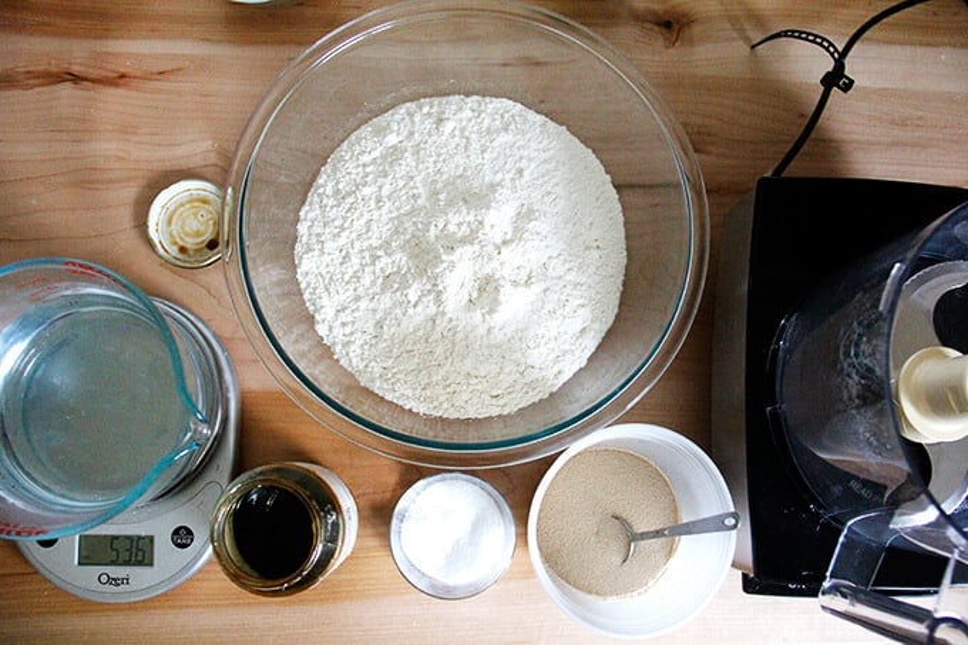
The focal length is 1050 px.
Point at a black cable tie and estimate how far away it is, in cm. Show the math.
Position in the image: (827, 46)
Edges: (779, 32), (853, 80)
Size in the image = √((853 - 779)² + (80 - 32)²) = 88 px
True size ≈ 6.0 cm
Depth = focal length × true size / size in the image = 1050 × 6.0 / 88 = 71.6 cm
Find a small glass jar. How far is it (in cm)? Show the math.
Position in the image: (283, 527)
Edges: (217, 557), (352, 497)
Size in the image = √((352 - 217)² + (557 - 497)²) = 148 px
True size ≈ 9.6 cm
Depth = focal length × true size / size in the image = 1050 × 9.6 / 148 = 68.1 cm
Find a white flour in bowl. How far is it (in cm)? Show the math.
Position in the image: (463, 255)
Edges: (298, 238), (622, 272)
Size in the image = √((622 - 298)² + (272 - 238)²) = 326 px
True size ≈ 21.5 cm
Depth = focal length × true size / size in the image = 1050 × 21.5 / 326 = 69.2 cm
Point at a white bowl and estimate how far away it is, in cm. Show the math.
Position in the image: (688, 556)
Edges: (622, 635), (676, 433)
Size in the image = √((676 - 622)² + (635 - 433)²) = 209 px
True size ≈ 13.8 cm
Depth = focal length × true size / size in the image = 1050 × 13.8 / 209 = 69.3 cm
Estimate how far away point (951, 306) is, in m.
0.623
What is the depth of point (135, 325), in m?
0.708
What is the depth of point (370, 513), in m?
0.729
